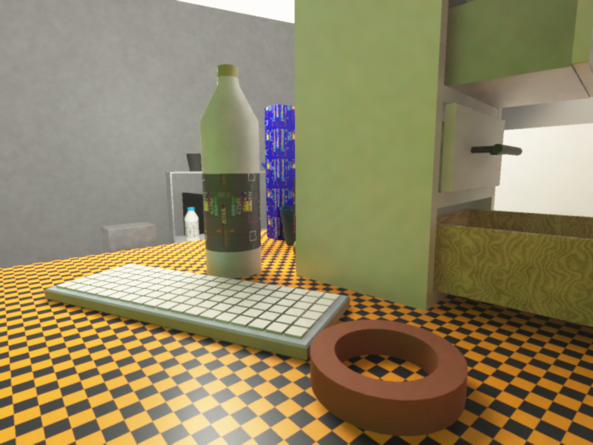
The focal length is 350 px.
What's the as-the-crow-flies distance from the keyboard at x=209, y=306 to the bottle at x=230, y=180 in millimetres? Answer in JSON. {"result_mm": 198}
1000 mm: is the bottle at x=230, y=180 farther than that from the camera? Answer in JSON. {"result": false}
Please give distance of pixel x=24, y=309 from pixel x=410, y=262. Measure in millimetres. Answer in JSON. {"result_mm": 454}
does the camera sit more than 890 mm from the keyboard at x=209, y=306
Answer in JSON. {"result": false}
